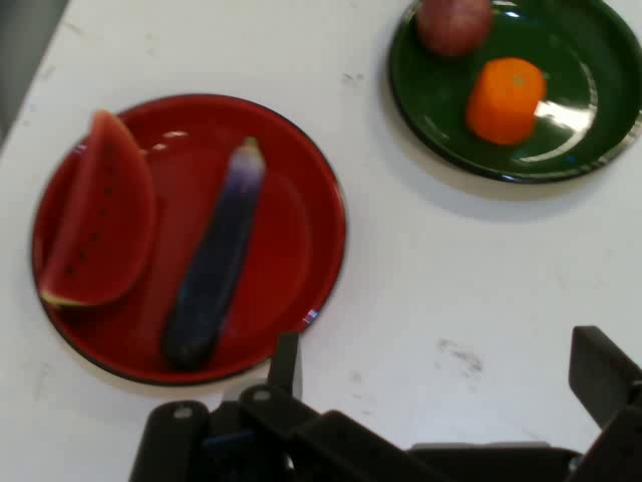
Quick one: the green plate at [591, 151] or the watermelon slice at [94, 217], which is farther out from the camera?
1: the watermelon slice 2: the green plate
2
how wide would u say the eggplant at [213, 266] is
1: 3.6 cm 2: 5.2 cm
1
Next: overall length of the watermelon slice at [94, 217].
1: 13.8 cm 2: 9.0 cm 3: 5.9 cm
1
